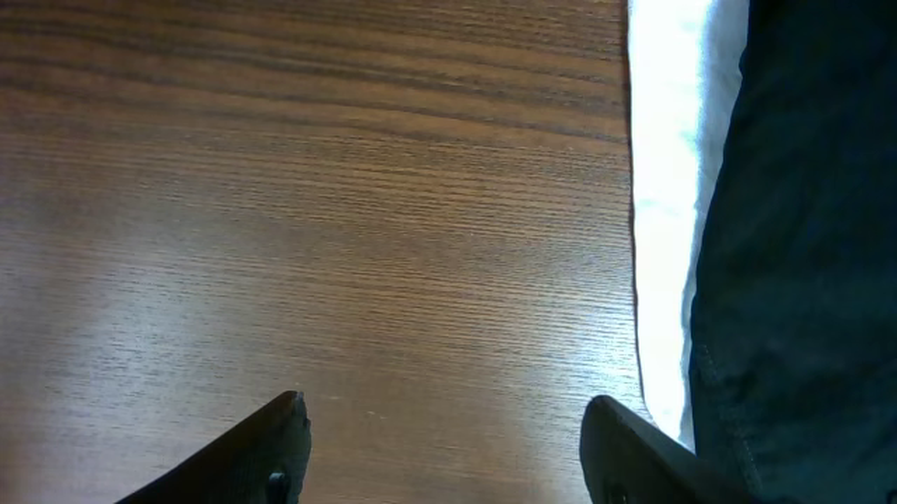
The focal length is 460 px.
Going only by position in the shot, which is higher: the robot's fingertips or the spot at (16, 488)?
The robot's fingertips are higher in the shot.

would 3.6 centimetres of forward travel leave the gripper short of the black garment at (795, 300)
Yes.

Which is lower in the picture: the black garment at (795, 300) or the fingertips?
The fingertips are lower in the picture.

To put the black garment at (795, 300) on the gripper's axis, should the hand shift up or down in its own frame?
For pointing at the black garment at (795, 300), the required vertical shift in gripper coordinates is down.

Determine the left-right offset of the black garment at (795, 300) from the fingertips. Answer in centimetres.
Relative to the jaws, the side-to-side position of the black garment at (795, 300) is 14.0 centimetres right.

